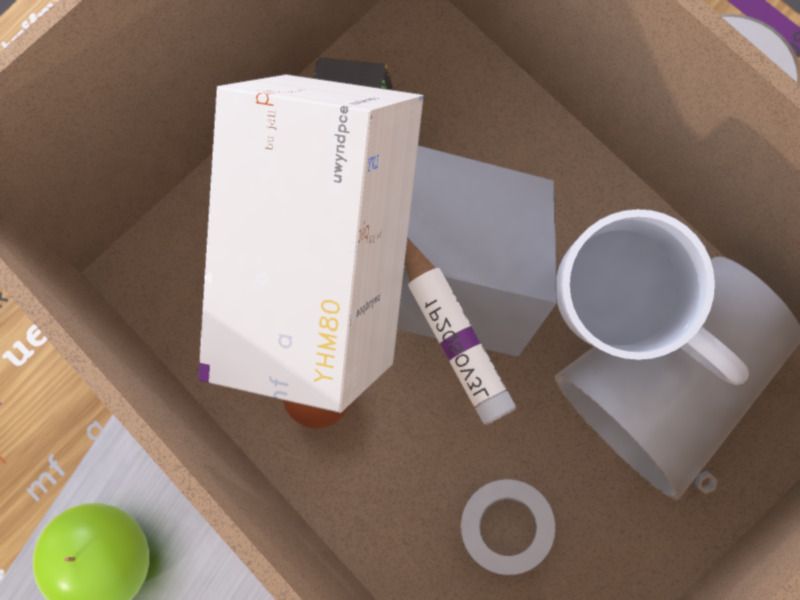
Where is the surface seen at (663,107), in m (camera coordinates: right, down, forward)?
(0.134, -0.098, 0.606)

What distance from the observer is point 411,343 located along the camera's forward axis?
706mm

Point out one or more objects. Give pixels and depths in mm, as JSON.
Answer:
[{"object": "cup", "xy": [682, 387], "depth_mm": 600}, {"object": "marker", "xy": [457, 337], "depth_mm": 555}]

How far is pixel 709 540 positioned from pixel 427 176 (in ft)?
0.855

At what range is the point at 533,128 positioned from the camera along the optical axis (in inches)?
28.69

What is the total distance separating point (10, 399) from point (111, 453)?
2.88 inches

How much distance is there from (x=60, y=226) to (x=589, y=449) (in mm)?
327

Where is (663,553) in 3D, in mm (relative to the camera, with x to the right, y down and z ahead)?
(148, 142, 667)

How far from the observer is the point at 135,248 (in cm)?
73.5

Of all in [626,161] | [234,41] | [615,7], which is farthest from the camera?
[626,161]

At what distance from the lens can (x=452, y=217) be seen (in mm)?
598

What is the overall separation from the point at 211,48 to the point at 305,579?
0.975 ft

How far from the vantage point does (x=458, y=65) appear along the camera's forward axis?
74.2 centimetres

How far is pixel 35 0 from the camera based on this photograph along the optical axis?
783 millimetres

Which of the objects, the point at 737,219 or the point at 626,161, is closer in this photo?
the point at 737,219

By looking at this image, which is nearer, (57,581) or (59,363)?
(57,581)

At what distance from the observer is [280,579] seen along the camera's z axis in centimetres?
46.9

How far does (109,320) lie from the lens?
2.163 ft
